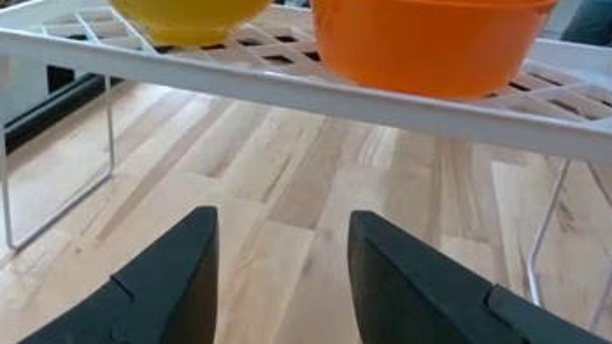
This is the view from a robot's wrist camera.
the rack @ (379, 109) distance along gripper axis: 0.139 m
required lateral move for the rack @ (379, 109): right
